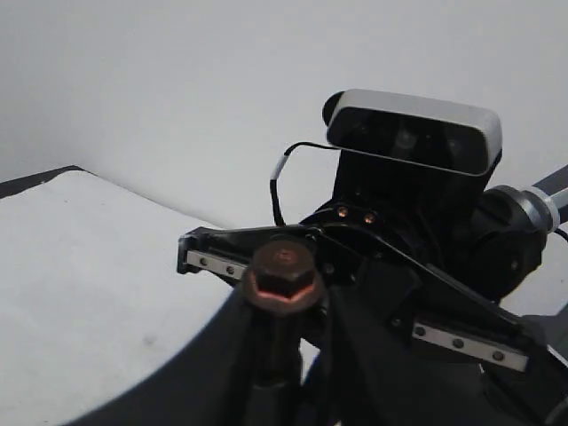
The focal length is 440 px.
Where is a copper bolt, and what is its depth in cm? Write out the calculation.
Pixel: (282, 277)
Endpoints: (243, 292), (315, 265)
Apparent size = √((315 − 243)² + (292 − 265)²) = 77 px
Actual size ≈ 1.8 cm
Depth = focal length × actual size / apparent size = 440 × 1.8 / 77 = 10.3 cm
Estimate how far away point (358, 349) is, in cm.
8.4
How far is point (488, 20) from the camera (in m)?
0.503
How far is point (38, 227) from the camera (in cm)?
57.9
